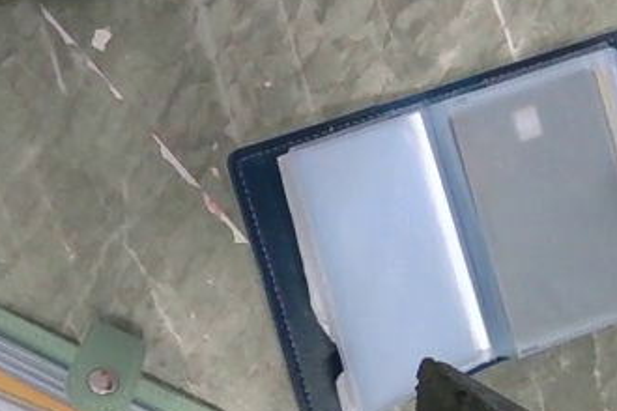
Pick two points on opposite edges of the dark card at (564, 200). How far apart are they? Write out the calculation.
True span ≈ 9.0 cm
Endpoints: (527, 77), (600, 320)
Span in the image = √((600 - 527)² + (320 - 77)²) = 254 px
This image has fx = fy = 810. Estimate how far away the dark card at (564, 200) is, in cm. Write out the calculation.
Depth = focal length · true span / span in the image = 810 · 9.0 / 254 = 28.7 cm
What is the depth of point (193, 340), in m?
0.29
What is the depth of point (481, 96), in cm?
28.0
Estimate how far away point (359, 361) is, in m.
0.28
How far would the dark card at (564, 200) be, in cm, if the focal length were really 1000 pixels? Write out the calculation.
Depth = focal length · true span / span in the image = 1000 · 9.0 / 254 = 35.4 cm
